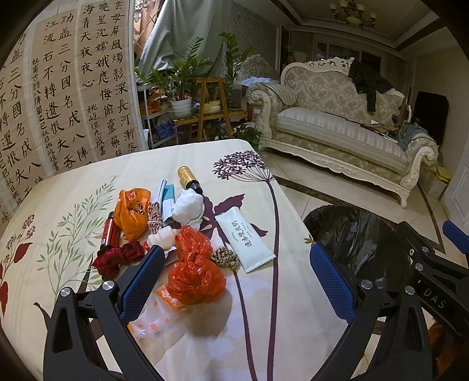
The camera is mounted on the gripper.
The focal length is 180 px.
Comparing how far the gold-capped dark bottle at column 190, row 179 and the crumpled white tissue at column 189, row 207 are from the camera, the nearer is the crumpled white tissue.
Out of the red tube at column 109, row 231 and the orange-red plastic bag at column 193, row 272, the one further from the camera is the red tube.
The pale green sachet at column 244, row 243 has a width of 3.3 centimetres.
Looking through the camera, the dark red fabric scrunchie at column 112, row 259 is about 15.8 centimetres away.
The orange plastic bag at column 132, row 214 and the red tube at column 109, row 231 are 4.3 centimetres apart.
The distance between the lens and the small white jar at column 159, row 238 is 18.7 centimetres.
